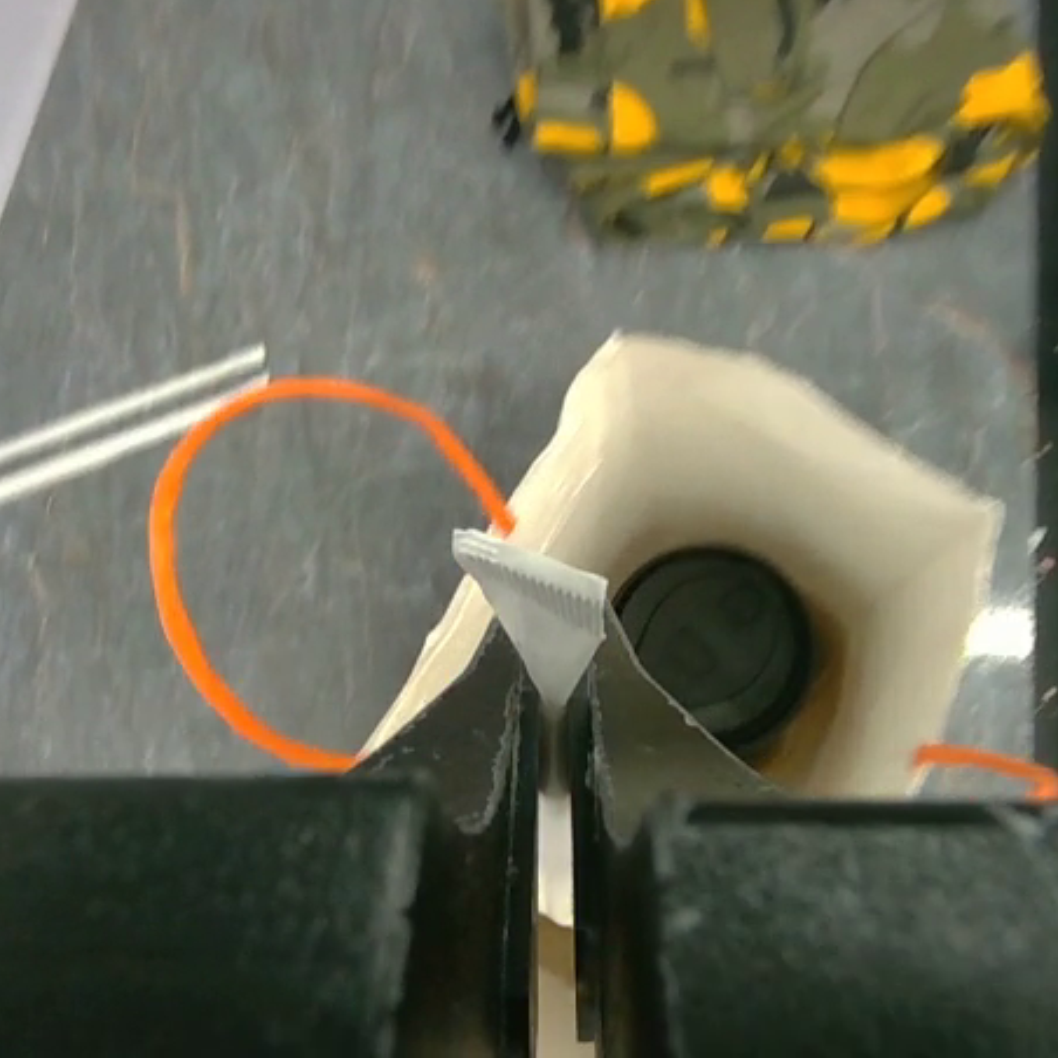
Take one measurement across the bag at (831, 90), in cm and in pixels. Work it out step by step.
Physical size: about 30.9 cm
Edges: (516, 90), (1040, 90)
Size in the image = 1040 - 516 = 524 px
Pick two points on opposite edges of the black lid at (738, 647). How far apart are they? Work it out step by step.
Physical size: about 8.2 cm
Edges: (648, 564), (799, 704)
Size in the image = sqrt((799 - 648)^2 + (704 - 564)^2) = 206 px
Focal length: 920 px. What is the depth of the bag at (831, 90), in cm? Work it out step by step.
Distance from the camera = focal length * physical size / size in the image = 920 * 30.9 / 524 = 54.3 cm
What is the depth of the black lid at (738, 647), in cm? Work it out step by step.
Distance from the camera = focal length * physical size / size in the image = 920 * 8.2 / 206 = 36.6 cm
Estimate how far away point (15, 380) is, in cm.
61.9
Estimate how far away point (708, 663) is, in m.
0.370
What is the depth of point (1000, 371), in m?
0.512
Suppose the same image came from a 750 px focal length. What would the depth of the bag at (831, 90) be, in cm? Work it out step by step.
Distance from the camera = focal length * physical size / size in the image = 750 * 30.9 / 524 = 44.2 cm
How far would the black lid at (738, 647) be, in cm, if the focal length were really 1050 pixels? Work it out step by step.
Distance from the camera = focal length * physical size / size in the image = 1050 * 8.2 / 206 = 41.8 cm
